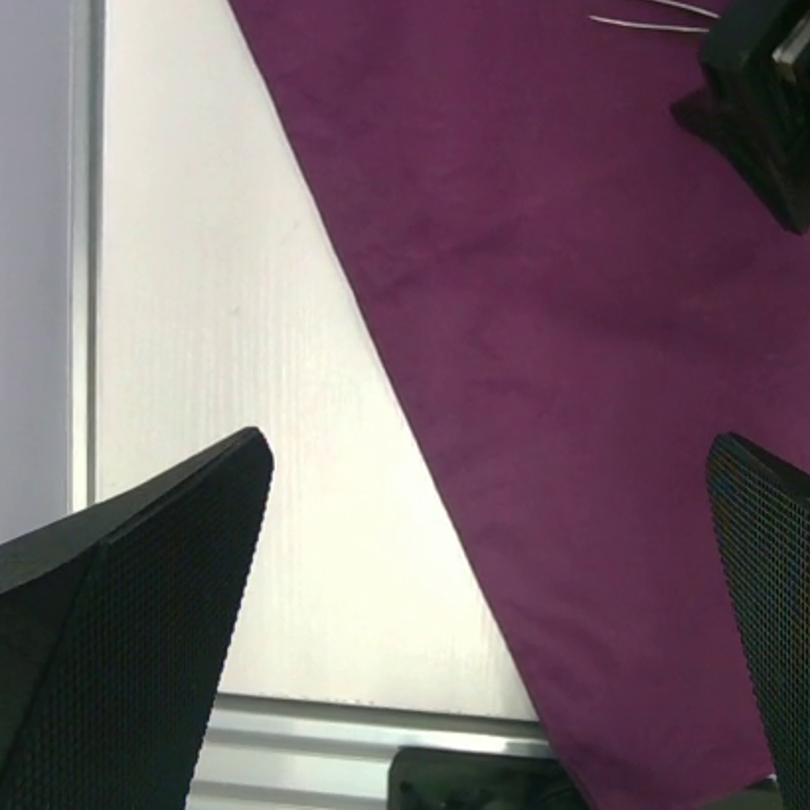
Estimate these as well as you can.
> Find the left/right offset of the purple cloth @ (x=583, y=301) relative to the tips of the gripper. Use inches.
Right: 1.7 in.
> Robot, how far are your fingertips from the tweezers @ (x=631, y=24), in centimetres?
Around 27.5 cm.
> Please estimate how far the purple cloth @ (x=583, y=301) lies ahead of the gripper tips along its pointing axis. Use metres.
Around 0.173 m.
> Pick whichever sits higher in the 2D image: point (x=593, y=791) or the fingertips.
The fingertips.
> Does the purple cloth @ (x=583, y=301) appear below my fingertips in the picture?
No.
